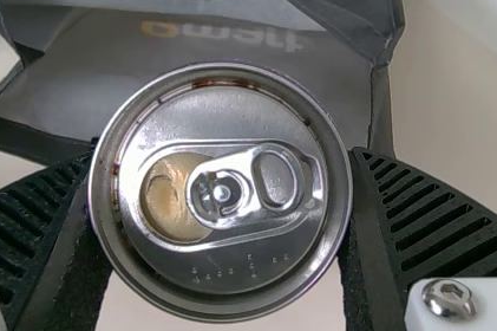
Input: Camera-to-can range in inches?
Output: The camera is 3.8 inches from the can.
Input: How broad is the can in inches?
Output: About 2.2 inches.
